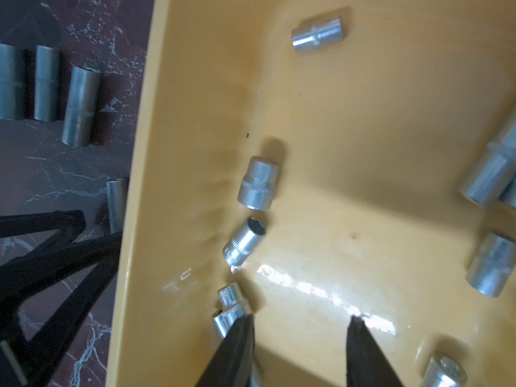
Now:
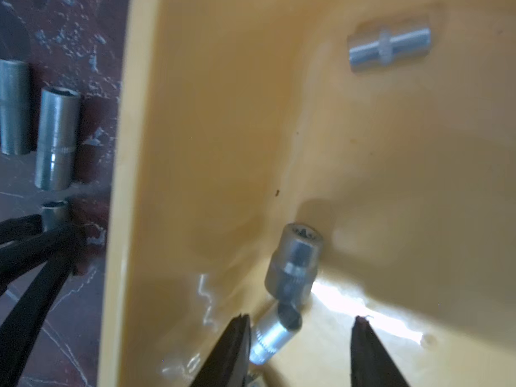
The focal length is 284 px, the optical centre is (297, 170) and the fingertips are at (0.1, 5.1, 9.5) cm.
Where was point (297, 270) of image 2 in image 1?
[262, 184]
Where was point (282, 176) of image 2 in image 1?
[251, 123]
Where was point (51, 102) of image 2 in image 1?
[79, 76]
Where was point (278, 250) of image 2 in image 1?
[247, 174]
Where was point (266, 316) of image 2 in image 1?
[240, 230]
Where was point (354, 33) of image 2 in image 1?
[296, 27]
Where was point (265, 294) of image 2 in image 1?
[238, 213]
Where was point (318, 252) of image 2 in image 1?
[276, 172]
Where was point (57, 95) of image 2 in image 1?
[84, 71]
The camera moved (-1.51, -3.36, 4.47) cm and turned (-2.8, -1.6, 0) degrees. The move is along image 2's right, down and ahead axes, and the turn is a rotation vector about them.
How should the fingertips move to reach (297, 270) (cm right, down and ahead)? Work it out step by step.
Match in image 1: (262, 184)
Lens distortion: small
With the camera's turn undone = (262, 184) rotated by (2.8, 1.6, 0) degrees = (270, 170)
Disparity in y = 170 − 270 = -100 px
Pixels from centre = 170 − 170 = 0 px
Depth = (focal length × move down − pixels from centre × move ahead) ÷ disparity = (284 × (-3.36) − 0 × 4.47) ÷ (-100) = (-954.24 − 0) ÷ (-100) = -954.24 ÷ (-100) = 9.5 cm
Right of the camera ≈ 0.0 cm
Down from the camera ≈ 3.1 cm
From the fingertips = (right, down, depth) − fingertips = (0.0, 3.1, 9.5) − (0.1, 5.1, 9.5) = (-0.1, -2.0, 0.0) cm
Would the fingertips close on that exact spot? maybe
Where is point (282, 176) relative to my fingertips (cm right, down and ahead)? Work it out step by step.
Match in image 1: (251, 123)
Lens distortion: small
With the camera's turn undone = (251, 123) rotated by (2.8, 1.6, 0) degrees = (259, 109)
Disparity in y = 109 − 176 = -67 px
Pixels from centre = 109 − 170 = -61 px
Depth = (focal length × move down − pixels from centre × move ahead) ÷ disparity = (284 × (-3.36) − (-61) × 4.47) ÷ (-67) = (-954.24 − (-272.67)) ÷ (-67) = -681.57 ÷ (-67) = 10.2 cm
Right of the camera = (x − centre x) × depth ÷ focal length = (282 − 297) × 10.2 ÷ 284 = -0.5 cm
Down from the camera = (y − centre y) × depth ÷ focal length = (176 − 170) × 10.2 ÷ 284 = 0.2 cm
From the fingertips = (right, down, depth) − fingertips = (-0.5, 0.2, 10.2) − (0.1, 5.1, 9.5) = (-0.6, -4.9, 0.7) cm
Would the fingertips close on that exact spot? no
